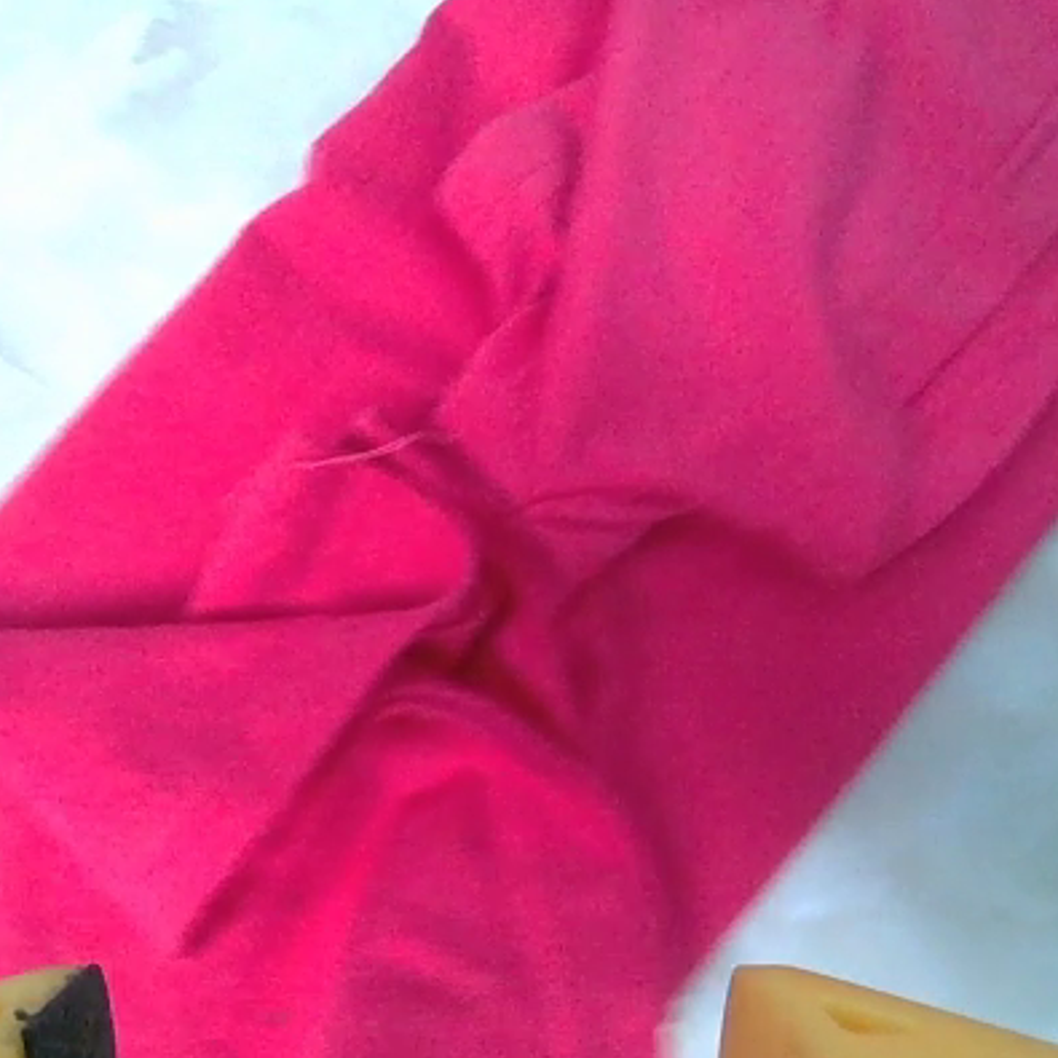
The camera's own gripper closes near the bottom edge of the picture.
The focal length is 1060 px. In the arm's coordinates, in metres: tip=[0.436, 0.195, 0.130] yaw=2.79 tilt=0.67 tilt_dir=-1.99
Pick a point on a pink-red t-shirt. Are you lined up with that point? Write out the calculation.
Pink-red t-shirt: at (625, 504)
Going straight down, the gripper lands at: (384, 938)
Offset right in the picture ~ 0.047 m
Offset up in the picture ~ 0.081 m
Picture right, in the arm's axes = (cos(yaw), sin(yaw)) = (cos(2.79), sin(2.79)) = (-0.939, 0.344)
Picture up, in the arm's axes = (-sin(yaw), cos(yaw)) = (-0.344, -0.939)
Move = offset right * picture right + offset up * picture up = 0.047 * (-0.939, 0.344) + 0.081 * (-0.344, -0.939) = (-0.072, -0.060) m
Goal = tip + move = (0.436, 0.195) + (-0.072, -0.060) = (0.364, 0.135) m
Distance to move = sqrt((-0.072)**2 + (-0.060)**2) = 0.094 m
Lined up (within 0.02 m)? 0.094 >= 0.02, so no
